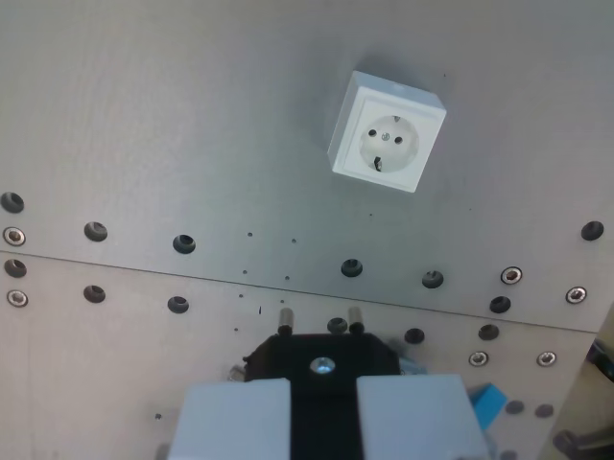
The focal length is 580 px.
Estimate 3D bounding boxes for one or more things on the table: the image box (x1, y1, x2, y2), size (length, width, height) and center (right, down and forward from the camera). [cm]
1. white power socket: [328, 71, 446, 193], [6.2, 6.1, 5.3], [5.2, -7.1, 40.6] cm

